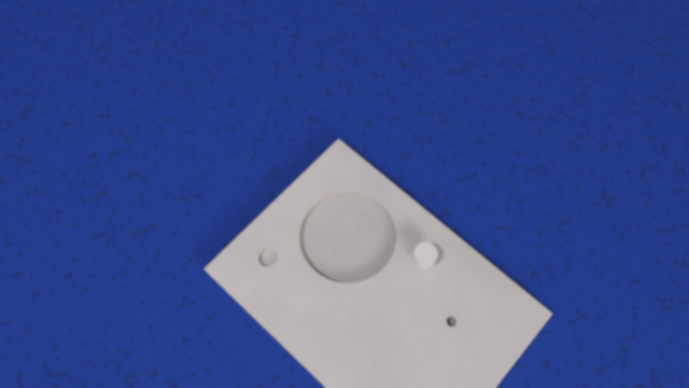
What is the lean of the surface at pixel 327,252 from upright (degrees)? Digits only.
90
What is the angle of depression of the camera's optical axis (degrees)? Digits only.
68
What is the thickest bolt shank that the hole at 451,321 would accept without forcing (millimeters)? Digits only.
5
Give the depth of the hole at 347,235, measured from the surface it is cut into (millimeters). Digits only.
4
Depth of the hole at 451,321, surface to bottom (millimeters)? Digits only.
6
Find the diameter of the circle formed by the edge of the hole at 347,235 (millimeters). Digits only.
52
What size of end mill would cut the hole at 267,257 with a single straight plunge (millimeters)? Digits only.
10
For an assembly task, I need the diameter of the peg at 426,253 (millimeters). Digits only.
12
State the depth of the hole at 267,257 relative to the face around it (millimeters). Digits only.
3
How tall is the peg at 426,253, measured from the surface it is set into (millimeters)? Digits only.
8
